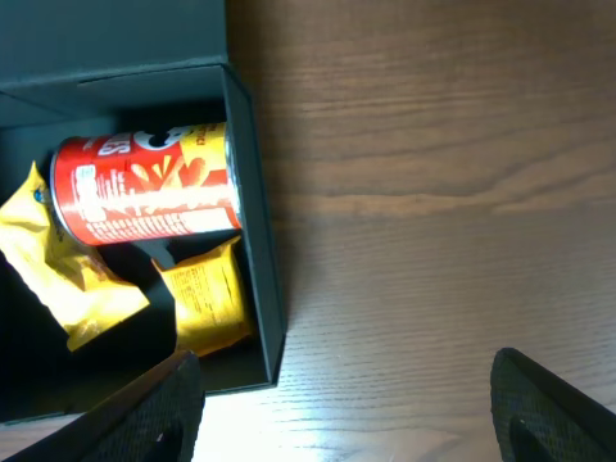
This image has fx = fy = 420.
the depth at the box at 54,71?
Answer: 21.3 cm
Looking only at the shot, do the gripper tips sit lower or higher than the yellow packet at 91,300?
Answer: lower
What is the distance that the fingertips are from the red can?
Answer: 18.3 cm
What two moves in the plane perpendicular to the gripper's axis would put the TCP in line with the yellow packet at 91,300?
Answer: left 16.1 cm / down 8.1 cm
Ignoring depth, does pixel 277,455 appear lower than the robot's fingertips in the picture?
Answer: yes
